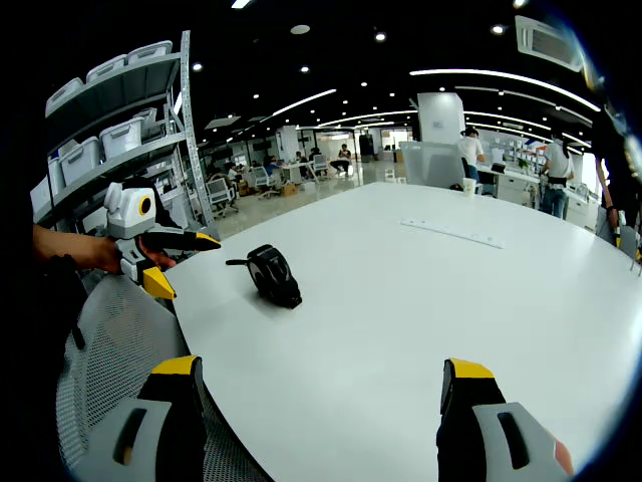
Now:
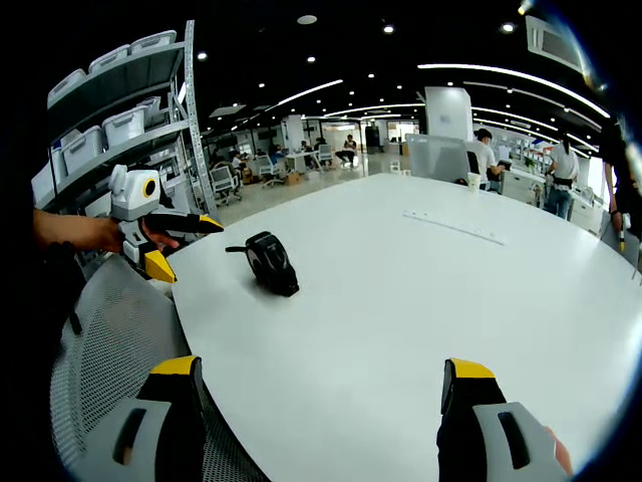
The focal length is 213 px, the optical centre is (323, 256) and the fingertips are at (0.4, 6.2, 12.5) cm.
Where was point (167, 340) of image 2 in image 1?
[170, 353]
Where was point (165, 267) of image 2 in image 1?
[163, 283]
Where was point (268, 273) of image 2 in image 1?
[270, 286]
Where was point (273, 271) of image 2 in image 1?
[275, 284]
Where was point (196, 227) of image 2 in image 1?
[193, 244]
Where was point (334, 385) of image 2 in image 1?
[334, 388]
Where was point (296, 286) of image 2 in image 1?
[299, 298]
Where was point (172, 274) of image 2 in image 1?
[171, 290]
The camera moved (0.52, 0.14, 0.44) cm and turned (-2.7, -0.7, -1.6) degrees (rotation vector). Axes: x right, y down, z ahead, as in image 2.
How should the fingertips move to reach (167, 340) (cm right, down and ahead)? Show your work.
Same point in image 1: (170, 353)
Lens distortion: too large to triangulate
Estimated depth ≈ 23.3 cm
Right of the camera ≈ -23.2 cm
Down from the camera ≈ 12.5 cm
From the fingertips = (right, down, depth) − fingertips = (-23.2, 12.5, 23.3) − (0.4, 6.2, 12.5) = (-23.6, 6.3, 10.8) cm
Would closing now pinch that exact spot? no
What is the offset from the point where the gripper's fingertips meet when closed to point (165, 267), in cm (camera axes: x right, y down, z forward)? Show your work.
Same point in image 1: (163, 283)
Lens distortion: too large to triangulate
Estimated depth ≈ 17.9 cm
Right of the camera ≈ -16.8 cm
Down from the camera ≈ 1.2 cm
From the fingertips = (right, down, depth) − fingertips = (-16.8, 1.2, 17.9) − (0.4, 6.2, 12.5) = (-17.2, -5.0, 5.4) cm
Would closing now pinch that exact spot? no
